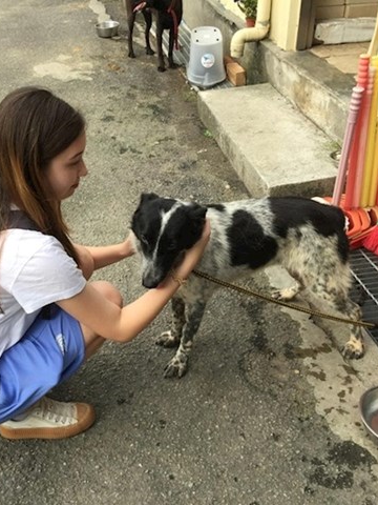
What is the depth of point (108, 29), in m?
7.61
